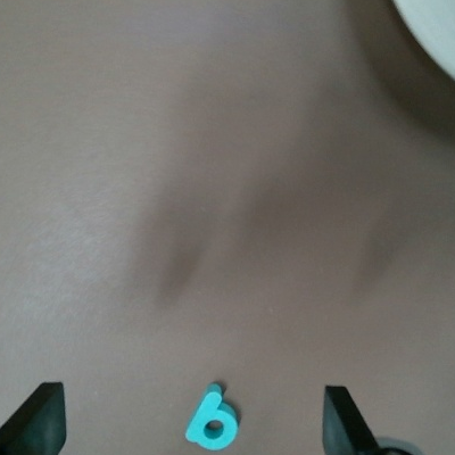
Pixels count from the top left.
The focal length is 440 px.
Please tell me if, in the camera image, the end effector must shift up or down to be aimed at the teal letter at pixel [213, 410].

Down.

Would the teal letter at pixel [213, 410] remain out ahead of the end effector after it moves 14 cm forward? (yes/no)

No.

